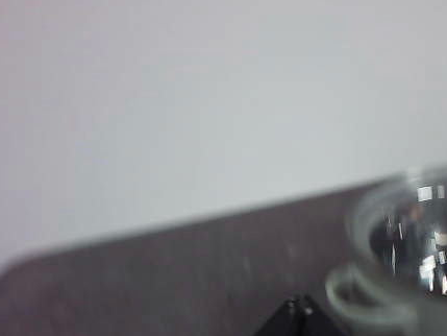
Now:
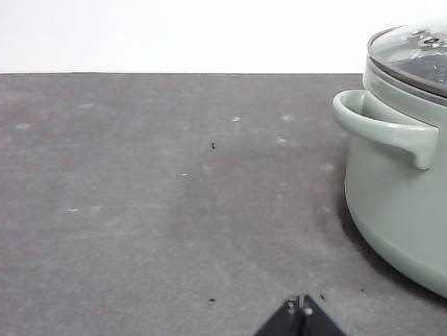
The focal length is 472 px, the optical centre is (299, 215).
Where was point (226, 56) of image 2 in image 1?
[229, 197]
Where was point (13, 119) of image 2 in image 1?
[50, 304]
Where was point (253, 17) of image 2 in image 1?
[247, 160]
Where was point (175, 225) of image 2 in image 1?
out of view
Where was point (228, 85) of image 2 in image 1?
[235, 225]
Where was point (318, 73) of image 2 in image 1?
[313, 196]
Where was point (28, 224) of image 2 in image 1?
out of view
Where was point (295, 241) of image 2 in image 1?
out of view
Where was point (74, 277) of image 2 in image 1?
out of view
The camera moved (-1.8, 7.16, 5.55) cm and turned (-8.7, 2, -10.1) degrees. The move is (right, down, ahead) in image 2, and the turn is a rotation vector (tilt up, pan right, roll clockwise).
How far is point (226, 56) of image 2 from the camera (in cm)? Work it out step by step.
In image 1: (229, 197)
Lens distortion: small
With the camera's turn undone = (229, 197) rotated by (8.7, -2, 10.1) degrees = (221, 110)
Disparity in y = 110 − 56 = 54 px
Pixels from centre = 110 − 215 = -105 px
Depth = (focal length × move down − pixels from centre × move ahead) / disparity = (472 × 7.16 − (-105) × 5.55) / 54 = (3379.52 − (-582.75)) / 54 = 3962.27 / 54 = 73.4 cm
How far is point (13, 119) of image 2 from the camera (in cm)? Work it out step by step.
In image 1: (50, 304)
Lens distortion: small
With the camera's turn undone = (50, 304) rotated by (8.7, -2, 10.1) degrees = (26, 186)
Disparity in y = 186 − 119 = 67 px
Pixels from centre = 186 − 215 = -29 px
Depth = (focal length × move down − pixels from centre × move ahead) / disparity = (472 × 7.16 − (-29) × 5.55) / 67 = (3379.52 − (-160.95)) / 67 = 3540.47 / 67 = 52.8 cm
